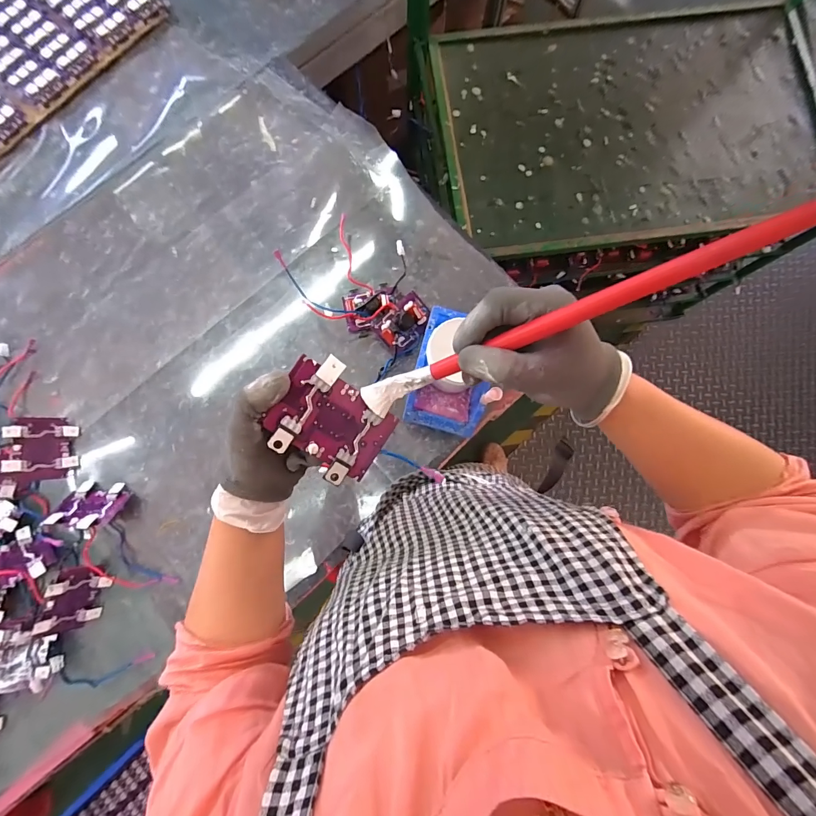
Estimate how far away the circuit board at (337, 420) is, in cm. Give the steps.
Endpoints: (289, 371), (390, 436)
True span ≈ 9.7 cm
Span in pixels = sqrt((390 - 289)^2 + (436 - 371)^2) = 120 px
Focal length ≈ 380 px
Depth = focal length * true span / span in pixels = 380 * 9.7 / 120 = 30.7 cm
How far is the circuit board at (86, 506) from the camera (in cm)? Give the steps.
Endpoints: (41, 525), (131, 492)
True span ≈ 15.1 cm
Span in pixels = sqrt((131 - 41)^2 + (525 - 492)^2) = 96 px
Depth = focal length * true span / span in pixels = 380 * 15.1 / 96 = 59.8 cm
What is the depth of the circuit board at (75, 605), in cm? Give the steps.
Endpoints: (27, 629), (113, 578)
True span ≈ 15.1 cm
Span in pixels = sqrt((113 - 27)^2 + (629 - 578)^2) = 100 px
Depth = focal length * true span / span in pixels = 380 * 15.1 / 100 = 57.4 cm
